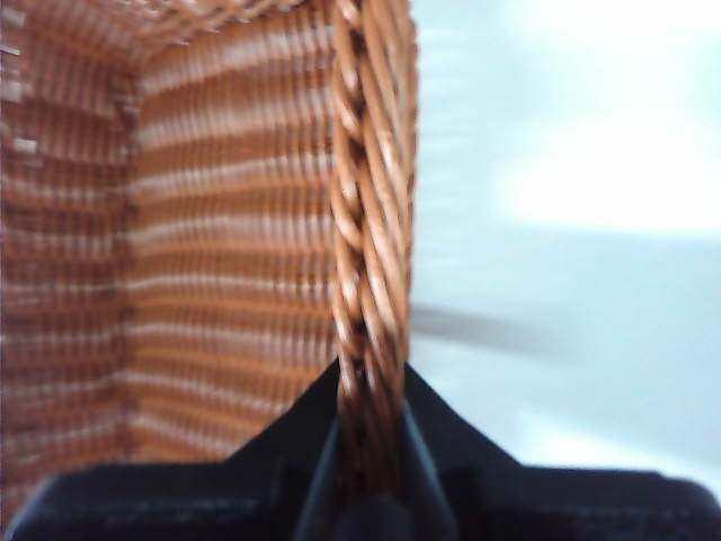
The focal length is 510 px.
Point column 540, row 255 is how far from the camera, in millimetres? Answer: 184 millimetres.
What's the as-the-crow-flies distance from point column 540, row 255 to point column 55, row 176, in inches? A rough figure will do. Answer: 8 inches.
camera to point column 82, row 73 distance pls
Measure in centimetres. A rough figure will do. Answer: 22 centimetres.
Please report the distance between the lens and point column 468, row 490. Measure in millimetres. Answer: 60 millimetres.
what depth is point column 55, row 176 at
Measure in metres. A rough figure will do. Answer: 0.22 metres.
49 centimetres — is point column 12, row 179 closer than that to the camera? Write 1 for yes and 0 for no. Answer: 1
